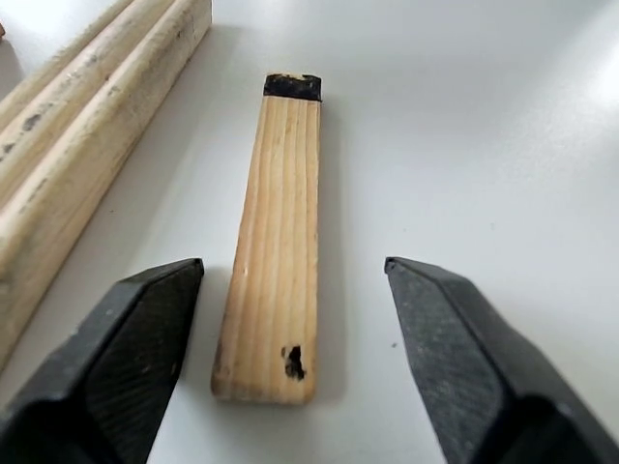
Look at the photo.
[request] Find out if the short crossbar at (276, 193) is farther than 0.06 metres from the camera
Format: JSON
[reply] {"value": true}
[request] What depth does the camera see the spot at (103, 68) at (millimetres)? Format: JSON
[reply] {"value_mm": 112}
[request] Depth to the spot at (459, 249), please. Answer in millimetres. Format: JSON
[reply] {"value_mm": 108}
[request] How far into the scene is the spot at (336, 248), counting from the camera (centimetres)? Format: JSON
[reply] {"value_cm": 10.6}
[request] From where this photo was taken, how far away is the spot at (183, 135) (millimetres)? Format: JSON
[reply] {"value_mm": 127}
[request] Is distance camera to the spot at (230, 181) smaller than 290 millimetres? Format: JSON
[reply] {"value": true}
